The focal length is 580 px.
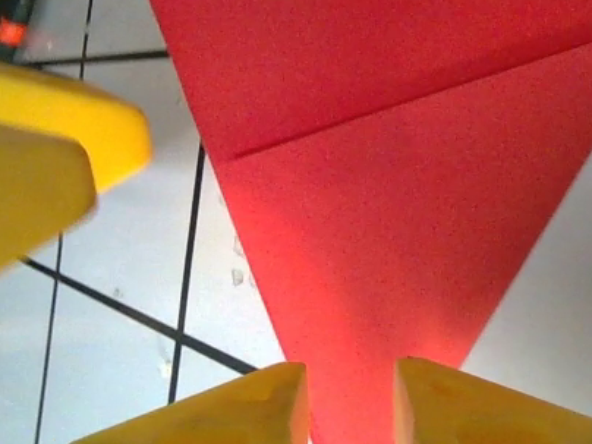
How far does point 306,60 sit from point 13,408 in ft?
0.874

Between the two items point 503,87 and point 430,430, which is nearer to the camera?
point 430,430

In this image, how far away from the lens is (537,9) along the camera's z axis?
0.112 meters

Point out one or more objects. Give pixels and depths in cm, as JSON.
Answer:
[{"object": "paper", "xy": [380, 38], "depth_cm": 11.9}]

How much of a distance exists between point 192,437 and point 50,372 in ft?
0.756

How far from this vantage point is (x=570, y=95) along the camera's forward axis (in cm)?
11.2

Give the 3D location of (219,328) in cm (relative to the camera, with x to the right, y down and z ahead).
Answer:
(-2.5, 3.4, 19.3)

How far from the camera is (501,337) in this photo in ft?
0.409

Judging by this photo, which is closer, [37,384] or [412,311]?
[412,311]

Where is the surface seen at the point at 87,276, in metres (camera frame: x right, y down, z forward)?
(-0.089, 0.023, 0.257)

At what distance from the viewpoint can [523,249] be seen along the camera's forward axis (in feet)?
0.397

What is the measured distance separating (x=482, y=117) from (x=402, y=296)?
0.144ft

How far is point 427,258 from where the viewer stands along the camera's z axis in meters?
0.129

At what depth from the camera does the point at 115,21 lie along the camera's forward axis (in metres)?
0.249

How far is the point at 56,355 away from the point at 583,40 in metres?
0.253

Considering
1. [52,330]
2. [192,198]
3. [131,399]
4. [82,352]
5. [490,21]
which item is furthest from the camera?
[52,330]

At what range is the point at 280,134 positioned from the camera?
0.123 metres

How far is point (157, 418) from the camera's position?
0.246ft
